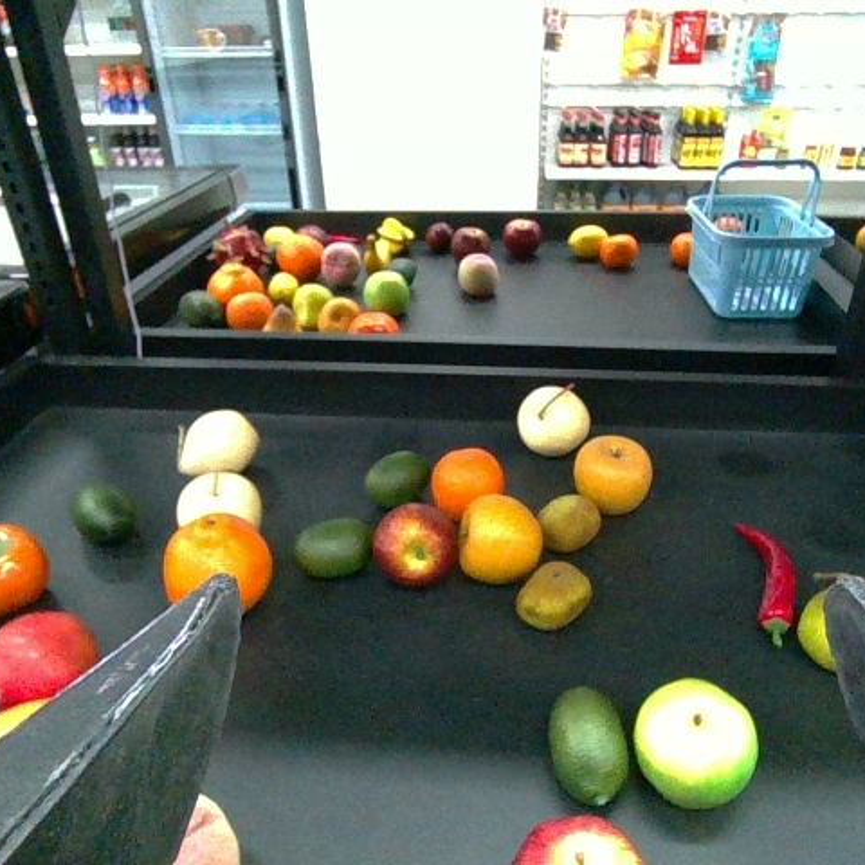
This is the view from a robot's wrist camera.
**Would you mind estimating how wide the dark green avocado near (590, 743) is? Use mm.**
Approx. 56 millimetres

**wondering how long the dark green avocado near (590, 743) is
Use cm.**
Approx. 8.3 centimetres

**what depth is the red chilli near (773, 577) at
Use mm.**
Approx. 704 millimetres

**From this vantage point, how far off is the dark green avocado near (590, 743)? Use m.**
Approx. 0.509 metres

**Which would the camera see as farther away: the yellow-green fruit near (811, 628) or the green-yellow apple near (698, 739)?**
The yellow-green fruit

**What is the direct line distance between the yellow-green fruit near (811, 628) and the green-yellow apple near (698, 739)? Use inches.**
Approx. 7.9 inches

